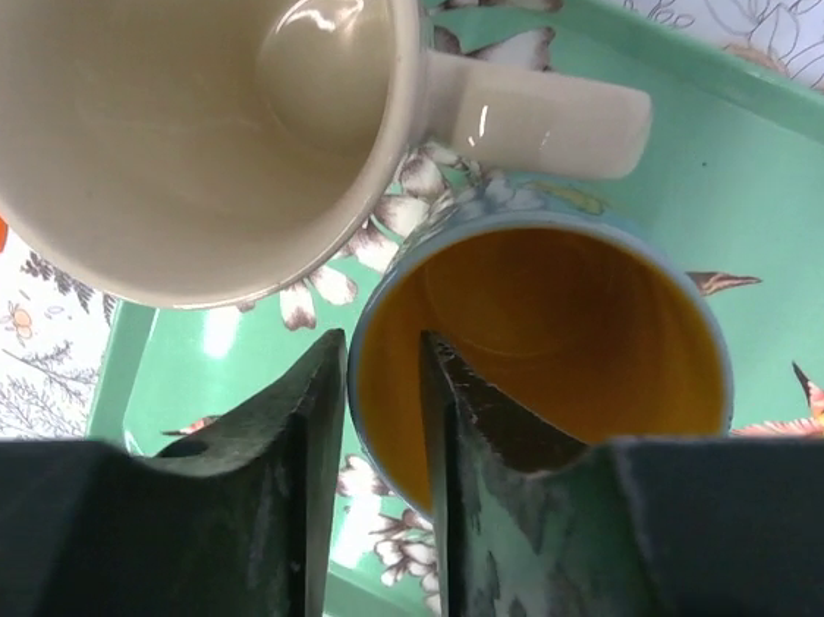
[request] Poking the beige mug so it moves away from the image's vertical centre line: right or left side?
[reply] Right.
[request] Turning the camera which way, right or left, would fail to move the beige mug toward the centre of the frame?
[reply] Right.
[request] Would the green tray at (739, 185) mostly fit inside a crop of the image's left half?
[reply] No.
